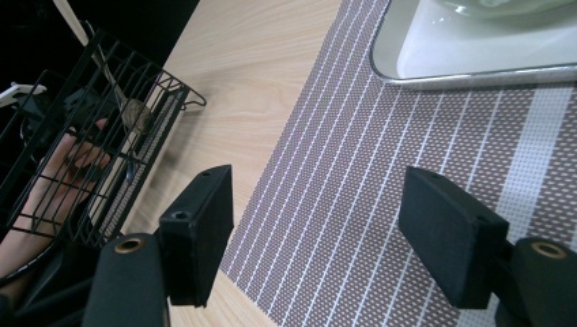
What is the depth value of the point at 222,33? Answer in meters. Number only.
0.45
What is the depth value of the point at 456,285? Answer in meters. Number only.
0.07
What is the depth value of the point at 558,154? Answer in meters. Number only.
0.11
What is the depth value of the point at 344,115? Answer in meters. Number only.
0.19
What is the depth value of the point at 572,135? Answer in meters. Number only.
0.11
